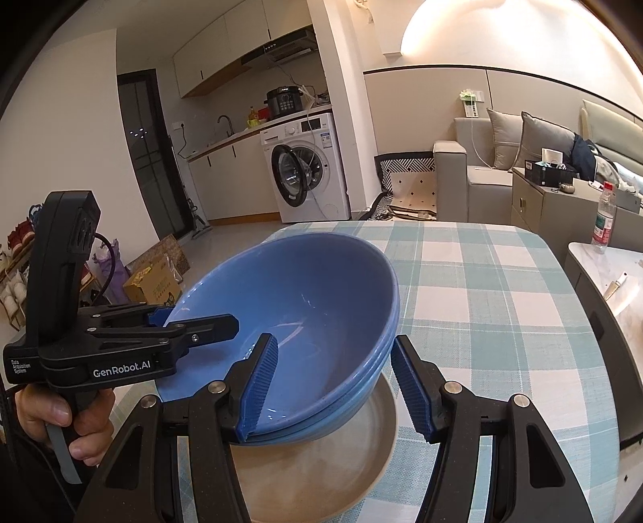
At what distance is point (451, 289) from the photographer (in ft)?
1.106

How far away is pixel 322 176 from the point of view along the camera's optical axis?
1669 millimetres

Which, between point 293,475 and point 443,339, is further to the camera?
point 443,339

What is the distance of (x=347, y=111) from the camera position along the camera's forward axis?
1359mm

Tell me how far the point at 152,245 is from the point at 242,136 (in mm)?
1179

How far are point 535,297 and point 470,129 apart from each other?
1732 millimetres

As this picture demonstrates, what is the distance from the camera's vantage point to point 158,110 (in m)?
1.642

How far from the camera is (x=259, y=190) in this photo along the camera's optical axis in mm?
2069

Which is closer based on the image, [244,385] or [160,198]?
[244,385]

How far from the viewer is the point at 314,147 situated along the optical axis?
155.1 centimetres

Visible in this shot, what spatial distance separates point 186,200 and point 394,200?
85.78 inches

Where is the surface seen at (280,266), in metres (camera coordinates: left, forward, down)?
(0.044, 0.207, -0.011)

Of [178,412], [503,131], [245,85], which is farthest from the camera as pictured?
[245,85]

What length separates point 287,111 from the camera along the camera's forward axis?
1.553 metres

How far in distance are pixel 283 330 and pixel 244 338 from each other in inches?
1.38

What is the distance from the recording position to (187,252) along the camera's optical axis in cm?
209.0

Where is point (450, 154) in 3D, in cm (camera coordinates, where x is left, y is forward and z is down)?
(-61.7, 107.4, -65.3)
